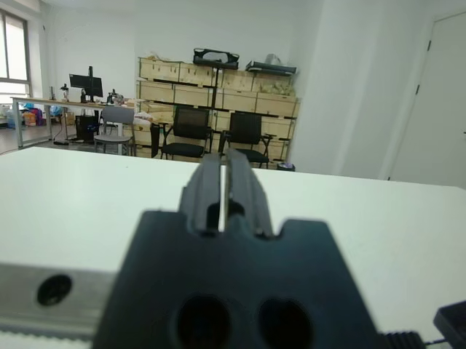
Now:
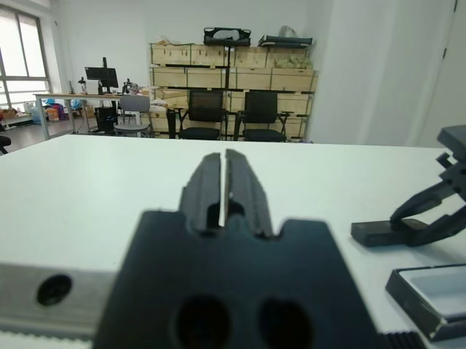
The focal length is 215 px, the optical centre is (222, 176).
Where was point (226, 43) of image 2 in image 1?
[214, 64]
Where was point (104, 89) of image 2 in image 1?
[87, 97]
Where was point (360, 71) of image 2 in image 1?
[339, 102]
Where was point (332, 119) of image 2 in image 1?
[312, 144]
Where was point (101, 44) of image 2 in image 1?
[89, 53]
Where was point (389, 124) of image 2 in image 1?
[365, 153]
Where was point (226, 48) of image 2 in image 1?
[215, 69]
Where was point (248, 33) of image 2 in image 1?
[236, 57]
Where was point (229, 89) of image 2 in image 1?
[215, 108]
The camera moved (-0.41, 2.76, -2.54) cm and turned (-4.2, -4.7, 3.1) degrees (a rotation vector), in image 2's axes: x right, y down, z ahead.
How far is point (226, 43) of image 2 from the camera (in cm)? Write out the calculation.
Same point in image 1: (214, 64)
Lens distortion: small
Without the rotation = (214, 64) rotated by (4.2, 4.7, -3.1) degrees = (225, 43)
Shift in x = 225 - 226 = -1 px, too small to triangulate
Estimated depth: about 272.9 cm
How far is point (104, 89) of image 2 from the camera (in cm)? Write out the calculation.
Same point in image 1: (87, 97)
Lens distortion: small
Without the rotation = (87, 97) rotated by (4.2, 4.7, -3.1) degrees = (103, 90)
Shift in x = 103 - 104 = -1 px, too small to triangulate
Estimated depth: about 316.3 cm
